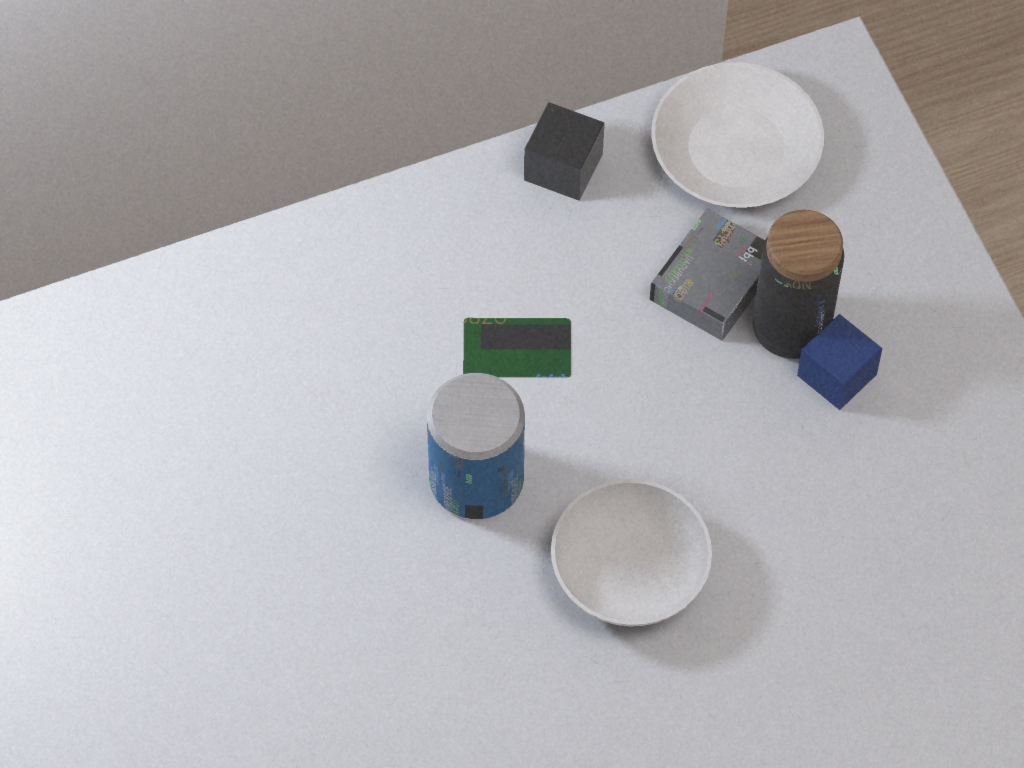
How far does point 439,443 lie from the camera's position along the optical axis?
2.450 metres

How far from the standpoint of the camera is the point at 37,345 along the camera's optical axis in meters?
2.611

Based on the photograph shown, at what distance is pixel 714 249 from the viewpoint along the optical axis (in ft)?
8.610

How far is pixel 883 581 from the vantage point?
251.5 centimetres

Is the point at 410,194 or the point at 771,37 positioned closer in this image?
the point at 410,194

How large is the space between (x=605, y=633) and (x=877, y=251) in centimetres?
40.8

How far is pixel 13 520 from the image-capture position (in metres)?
2.537

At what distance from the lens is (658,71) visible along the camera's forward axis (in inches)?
126.93

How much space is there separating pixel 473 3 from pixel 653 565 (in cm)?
70.2

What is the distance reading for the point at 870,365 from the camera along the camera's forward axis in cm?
256.9

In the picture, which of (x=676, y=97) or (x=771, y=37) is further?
(x=771, y=37)

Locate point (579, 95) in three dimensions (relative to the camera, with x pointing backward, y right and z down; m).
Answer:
(-3.205, 0.066, -0.283)

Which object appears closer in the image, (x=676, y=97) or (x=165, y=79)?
(x=676, y=97)

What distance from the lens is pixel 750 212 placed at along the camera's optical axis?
267.4cm

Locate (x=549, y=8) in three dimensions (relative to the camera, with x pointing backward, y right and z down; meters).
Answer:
(-3.054, 0.035, -0.351)

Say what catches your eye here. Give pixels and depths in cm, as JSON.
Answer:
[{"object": "plate", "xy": [737, 134], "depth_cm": 270.6}, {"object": "box", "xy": [710, 275], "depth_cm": 261.3}]

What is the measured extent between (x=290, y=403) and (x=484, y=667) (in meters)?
0.275

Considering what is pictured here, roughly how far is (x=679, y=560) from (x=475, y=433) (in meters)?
0.196
